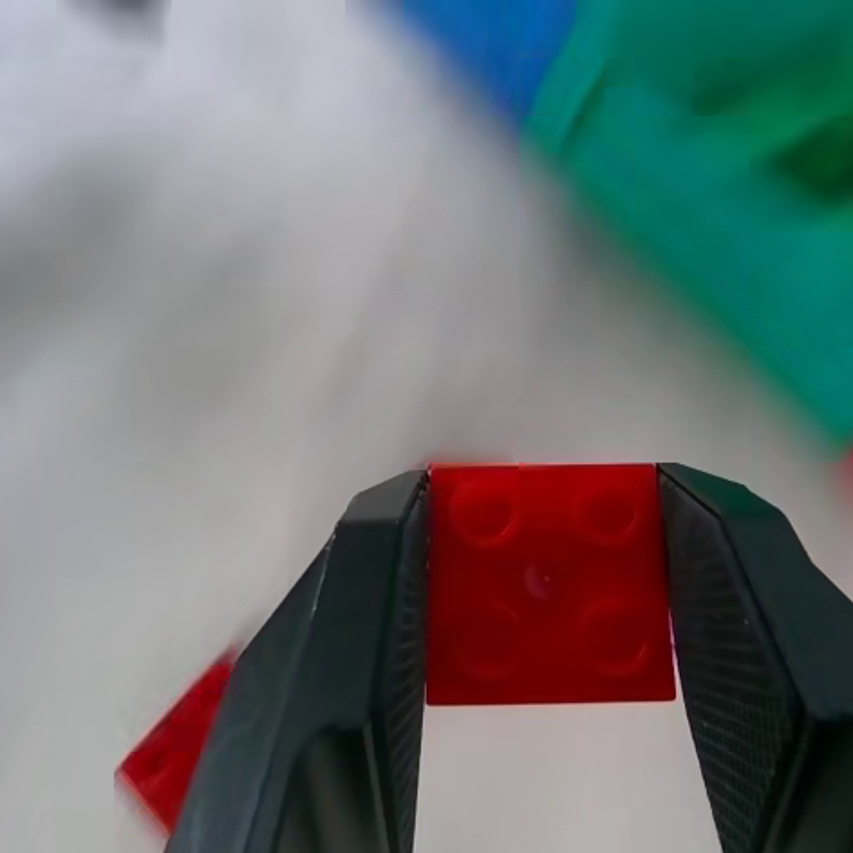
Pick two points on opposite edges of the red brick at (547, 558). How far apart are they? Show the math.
Real size ~ 3.0 cm
Opposite edges: (546, 464), (550, 703)
Size in pixels = sqrt((550 - 546)**2 + (703 - 464)**2) = 239 px
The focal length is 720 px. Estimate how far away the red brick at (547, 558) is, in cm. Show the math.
Distance = focal length * real size / size in pixels = 720 * 3.0 / 239 = 9.0 cm
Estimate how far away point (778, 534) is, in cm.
7.3
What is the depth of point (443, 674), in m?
0.09
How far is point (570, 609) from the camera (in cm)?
8.9
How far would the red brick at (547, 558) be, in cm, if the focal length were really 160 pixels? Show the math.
Distance = focal length * real size / size in pixels = 160 * 3.0 / 239 = 2.0 cm
